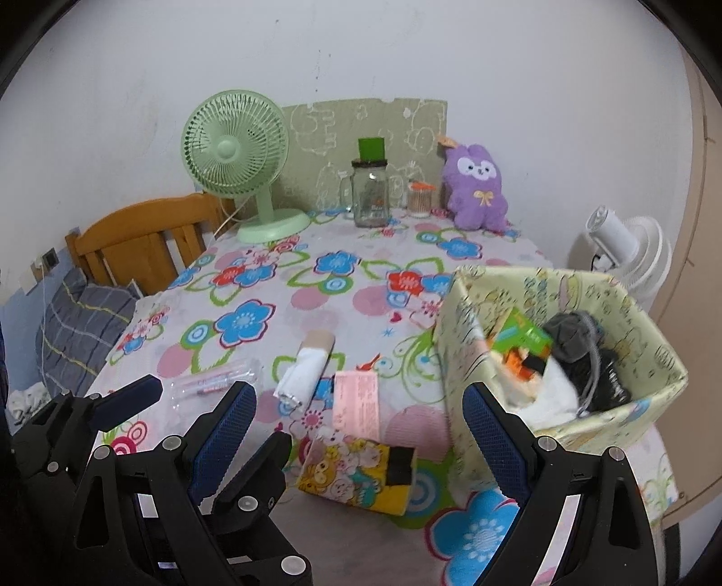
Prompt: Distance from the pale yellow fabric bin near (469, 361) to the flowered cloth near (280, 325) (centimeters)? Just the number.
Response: 23.4

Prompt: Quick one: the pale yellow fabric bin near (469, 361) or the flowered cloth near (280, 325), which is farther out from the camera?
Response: flowered cloth

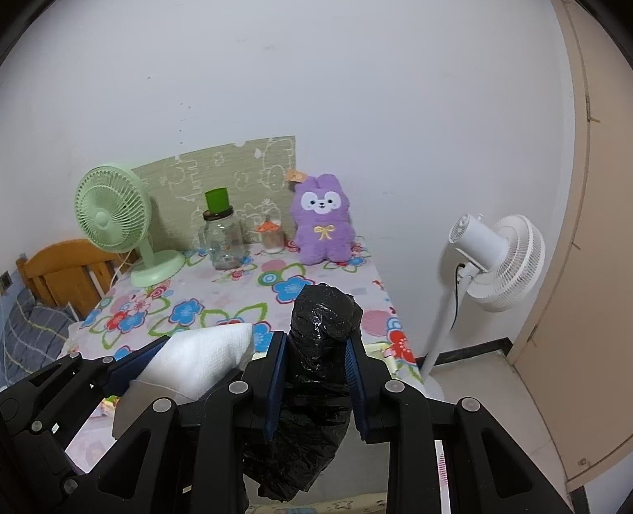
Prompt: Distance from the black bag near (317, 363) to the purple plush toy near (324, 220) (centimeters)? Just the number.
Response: 46.6

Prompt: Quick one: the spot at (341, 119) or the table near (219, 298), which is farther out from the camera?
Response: spot at (341, 119)

